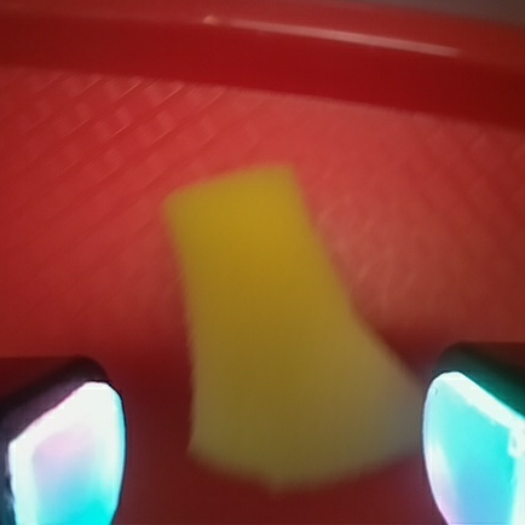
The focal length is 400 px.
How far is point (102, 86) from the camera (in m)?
0.128
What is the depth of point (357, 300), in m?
0.119
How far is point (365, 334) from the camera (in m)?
0.118
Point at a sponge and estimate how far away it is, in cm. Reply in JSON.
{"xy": [271, 332], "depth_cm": 11.8}
